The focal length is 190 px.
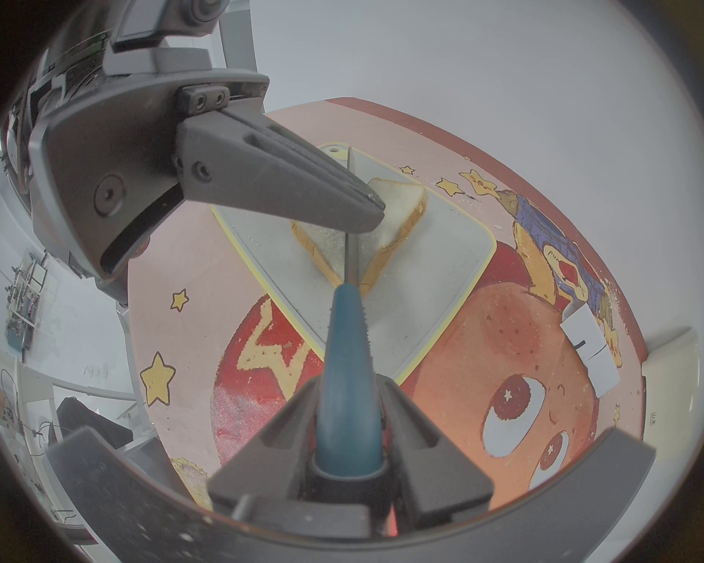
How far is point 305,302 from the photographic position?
13.0 centimetres

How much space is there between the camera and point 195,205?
0.182m

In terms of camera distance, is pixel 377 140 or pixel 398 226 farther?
pixel 377 140

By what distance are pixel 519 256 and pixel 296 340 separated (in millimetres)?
234

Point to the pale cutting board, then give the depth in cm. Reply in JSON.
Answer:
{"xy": [440, 270], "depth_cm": 14.7}

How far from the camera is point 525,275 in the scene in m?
0.155

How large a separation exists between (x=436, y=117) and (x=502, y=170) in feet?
0.657

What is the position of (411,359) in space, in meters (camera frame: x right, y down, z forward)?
(0.038, 0.049, 0.113)

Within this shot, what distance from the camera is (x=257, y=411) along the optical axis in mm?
97

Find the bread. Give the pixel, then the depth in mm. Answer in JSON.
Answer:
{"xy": [399, 210], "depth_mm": 131}

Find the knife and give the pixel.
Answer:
(348, 329)

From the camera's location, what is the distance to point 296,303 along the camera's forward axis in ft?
0.425

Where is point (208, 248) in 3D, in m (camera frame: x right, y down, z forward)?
(-0.135, -0.031, 0.152)

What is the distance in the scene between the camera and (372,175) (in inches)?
8.12

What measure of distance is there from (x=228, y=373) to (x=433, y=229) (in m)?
0.204

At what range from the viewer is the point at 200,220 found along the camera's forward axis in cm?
17.0

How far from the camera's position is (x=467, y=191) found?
8.32 inches

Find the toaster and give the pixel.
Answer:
(671,381)

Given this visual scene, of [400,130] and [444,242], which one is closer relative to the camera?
[444,242]

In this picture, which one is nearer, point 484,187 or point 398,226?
point 398,226

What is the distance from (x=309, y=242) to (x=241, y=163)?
0.094 meters
